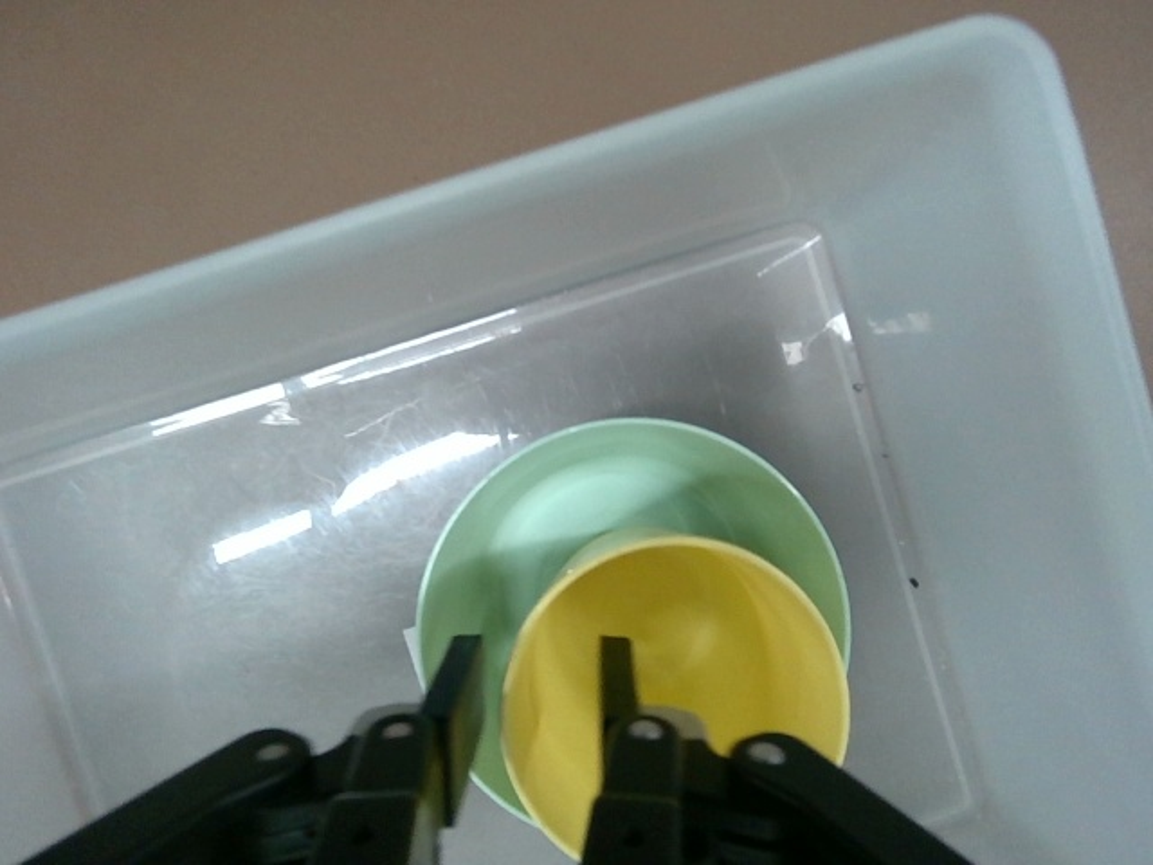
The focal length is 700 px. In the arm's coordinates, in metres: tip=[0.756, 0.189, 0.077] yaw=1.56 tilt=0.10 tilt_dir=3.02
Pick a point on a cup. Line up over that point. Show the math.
Cup: pixel (692, 660)
Where the gripper would land: (542, 677)
Gap right in the picture ≈ 0.045 m
Gap up in the picture ≈ -0.008 m, ignoring height (the point only appears above the landing spot because of the viewpoint)
Picture right, in the arm's axes = (cos(yaw), sin(yaw)) = (cos(1.56), sin(1.56)) = (0.011, 1.000)
Picture up, in the arm's axes = (-sin(yaw), cos(yaw)) = (-1.000, 0.011)
Move = gap right * picture right + gap up * picture up = 0.045 * (0.011, 1.000) + (-0.008) * (-1.000, 0.011) = (0.008, 0.045) m
Target = tip + move = (0.756, 0.189) + (0.008, 0.045) = (0.764, 0.234) m
Length of the move = sqrt(0.008^2 + 0.045^2) = 0.046 m
Lined up before moving (within 0.02 m)? 0.046 >= 0.02, so no
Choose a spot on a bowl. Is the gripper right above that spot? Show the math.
Bowl: pixel (597, 485)
Where the gripper would land: (542, 677)
Gap right in the picture ≈ 0.016 m
Gap up in the picture ≈ 0.047 m
Picture right, in the arm's axes = (cos(yaw), sin(yaw)) = (cos(1.56), sin(1.56)) = (0.011, 1.000)
Picture up, in the arm's axes = (-sin(yaw), cos(yaw)) = (-1.000, 0.011)
Move = gap right * picture right + gap up * picture up = 0.016 * (0.011, 1.000) + 0.047 * (-1.000, 0.011) = (-0.047, 0.017) m
Target = tip + move = (0.756, 0.189) + (-0.047, 0.017) = (0.709, 0.206) m
Length of the move = sqrt((-0.047)^2 + 0.017^2) = 0.050 m
Lined up (within 0.02 m)? 0.050 >= 0.02, so no
